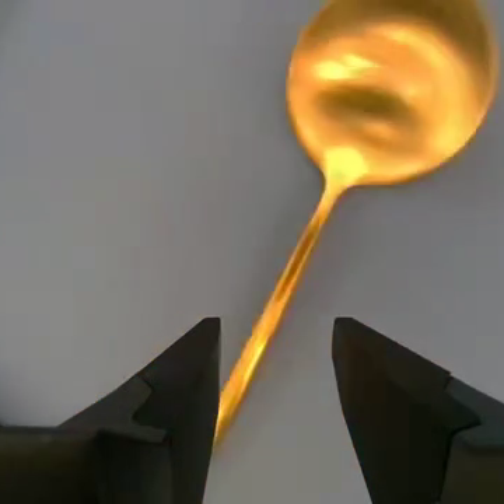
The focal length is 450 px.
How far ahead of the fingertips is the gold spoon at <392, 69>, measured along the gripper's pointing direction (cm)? 4.0 centimetres more.
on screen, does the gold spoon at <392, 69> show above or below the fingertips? The gold spoon at <392, 69> appears above the fingertips in the 2D image.
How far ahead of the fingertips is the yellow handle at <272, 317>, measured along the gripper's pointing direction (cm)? 4.7 centimetres more.
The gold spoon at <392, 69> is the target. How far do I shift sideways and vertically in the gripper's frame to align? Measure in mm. Aligning the claw with the gold spoon at <392, 69> in the gripper frame takes 34 millimetres right and 61 millimetres up.
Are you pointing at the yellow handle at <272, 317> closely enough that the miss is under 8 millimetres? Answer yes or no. no
